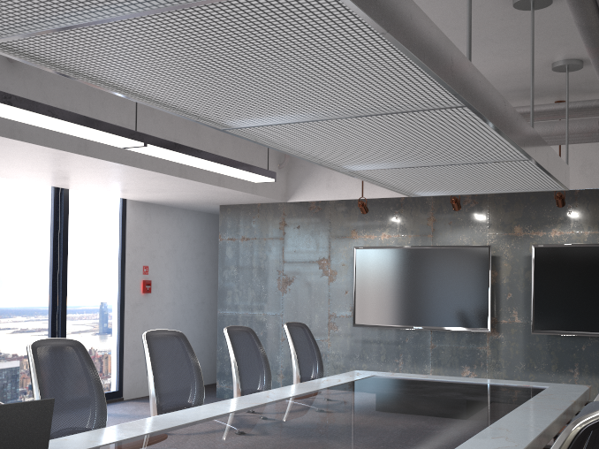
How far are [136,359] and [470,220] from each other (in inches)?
180

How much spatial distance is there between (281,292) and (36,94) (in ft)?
15.0

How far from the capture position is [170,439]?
3527 mm

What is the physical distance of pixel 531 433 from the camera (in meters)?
3.84

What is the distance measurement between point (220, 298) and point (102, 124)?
5.31 meters

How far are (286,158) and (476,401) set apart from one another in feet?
17.4

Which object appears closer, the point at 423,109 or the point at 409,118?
the point at 423,109

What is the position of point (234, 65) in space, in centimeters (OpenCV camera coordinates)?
(-25, -62, 310)

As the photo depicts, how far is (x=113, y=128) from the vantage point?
17.4ft

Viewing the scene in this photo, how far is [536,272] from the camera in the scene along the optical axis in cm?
840

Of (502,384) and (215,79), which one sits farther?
(502,384)

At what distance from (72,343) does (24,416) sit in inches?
57.3

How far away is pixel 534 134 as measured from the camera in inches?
201

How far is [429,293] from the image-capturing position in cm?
890

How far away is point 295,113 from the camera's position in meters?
3.92

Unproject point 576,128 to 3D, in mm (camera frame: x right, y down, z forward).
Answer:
(2343, -807, 6755)

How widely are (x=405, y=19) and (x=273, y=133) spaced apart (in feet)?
5.67

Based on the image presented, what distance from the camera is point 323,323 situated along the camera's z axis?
9.58m

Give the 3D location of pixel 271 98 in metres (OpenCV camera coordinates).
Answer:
(-0.13, -0.57, 3.62)

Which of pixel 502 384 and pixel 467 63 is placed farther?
pixel 502 384

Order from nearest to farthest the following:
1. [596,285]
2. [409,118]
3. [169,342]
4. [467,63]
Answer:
[467,63]
[409,118]
[169,342]
[596,285]

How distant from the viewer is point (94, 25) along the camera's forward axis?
263cm

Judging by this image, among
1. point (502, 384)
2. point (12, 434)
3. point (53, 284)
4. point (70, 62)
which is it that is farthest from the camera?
point (53, 284)
